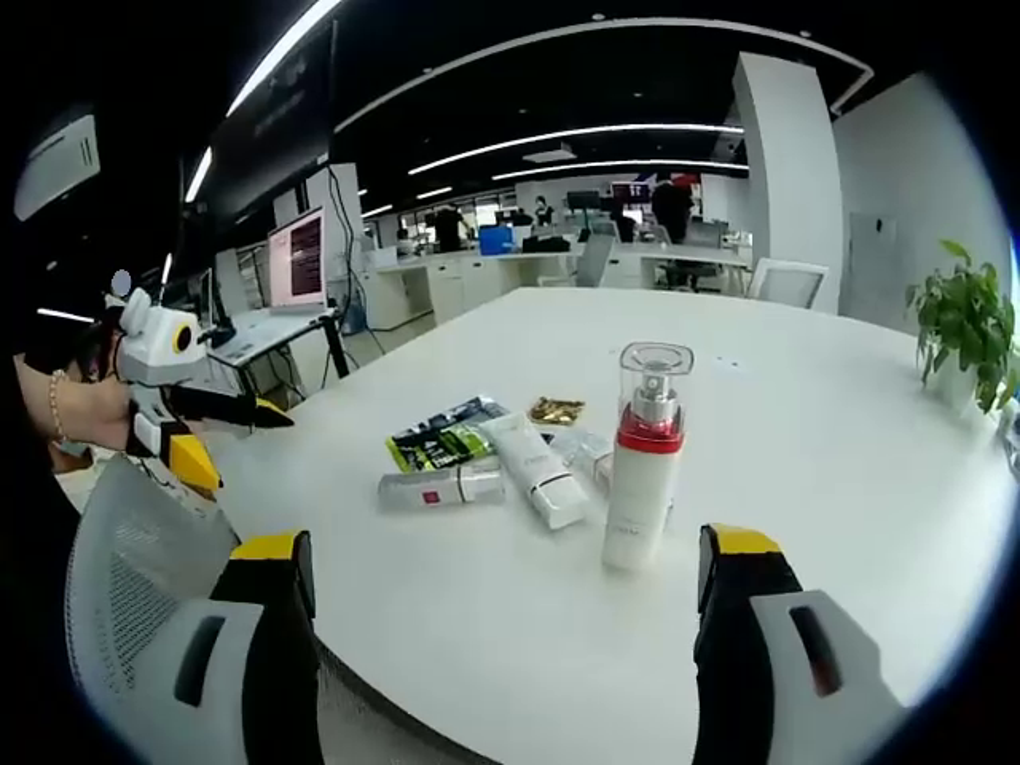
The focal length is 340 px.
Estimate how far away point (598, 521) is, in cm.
26.9
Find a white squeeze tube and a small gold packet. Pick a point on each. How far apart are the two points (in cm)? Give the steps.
White squeeze tube: pixel (536, 469), depth ≈ 30.1 cm
Small gold packet: pixel (550, 410), depth ≈ 44.4 cm
Difference across the image ≈ 5.4 cm
Depth difference = 44.4 − 30.1 = 14.3 cm
Total distance = √(difference across the image² + depth difference²) = √(5.4² + 14.3²) = 15.3 cm
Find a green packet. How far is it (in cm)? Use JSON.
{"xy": [448, 439], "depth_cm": 40.7}
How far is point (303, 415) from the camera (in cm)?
52.5
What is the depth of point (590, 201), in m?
4.822
